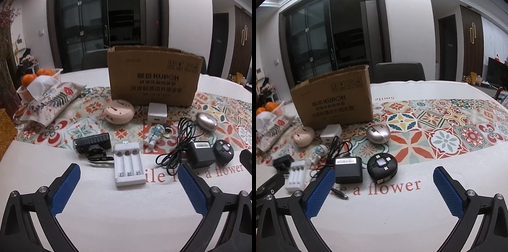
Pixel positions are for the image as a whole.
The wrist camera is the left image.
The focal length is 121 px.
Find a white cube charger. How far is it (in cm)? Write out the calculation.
Pixel: (157, 113)
Edge pixels: (147, 113), (167, 114)
Size in pixels = sqrt((167 - 147)^2 + (114 - 113)^2) = 20 px
Real size ≈ 4.5 cm
Depth = focal length * real size / size in pixels = 121 * 4.5 / 20 = 27.2 cm
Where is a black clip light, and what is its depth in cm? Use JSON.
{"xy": [91, 144], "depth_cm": 20.1}
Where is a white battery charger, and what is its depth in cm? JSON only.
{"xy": [129, 164], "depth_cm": 19.0}
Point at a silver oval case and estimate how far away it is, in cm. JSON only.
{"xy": [206, 118], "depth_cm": 23.6}
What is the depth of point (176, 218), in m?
0.13
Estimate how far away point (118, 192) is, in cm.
16.4
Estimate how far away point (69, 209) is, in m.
0.14
